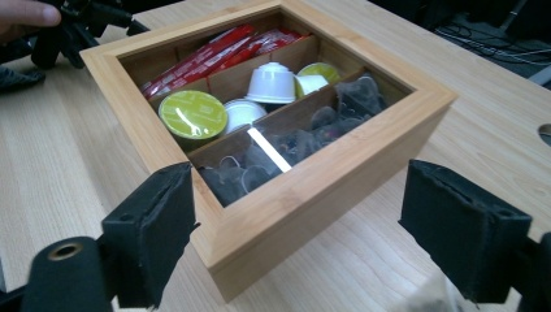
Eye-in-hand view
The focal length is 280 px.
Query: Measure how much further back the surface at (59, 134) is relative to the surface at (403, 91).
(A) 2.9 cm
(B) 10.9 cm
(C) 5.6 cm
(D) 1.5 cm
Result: (C) 5.6 cm
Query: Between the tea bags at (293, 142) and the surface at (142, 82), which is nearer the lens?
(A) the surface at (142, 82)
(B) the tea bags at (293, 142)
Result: (B) the tea bags at (293, 142)
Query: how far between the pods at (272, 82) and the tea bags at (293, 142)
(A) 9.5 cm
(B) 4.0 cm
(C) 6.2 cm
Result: (C) 6.2 cm
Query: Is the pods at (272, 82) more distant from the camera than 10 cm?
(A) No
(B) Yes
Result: (B) Yes
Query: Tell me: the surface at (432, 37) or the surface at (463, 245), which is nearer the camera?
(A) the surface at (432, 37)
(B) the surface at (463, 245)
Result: (B) the surface at (463, 245)
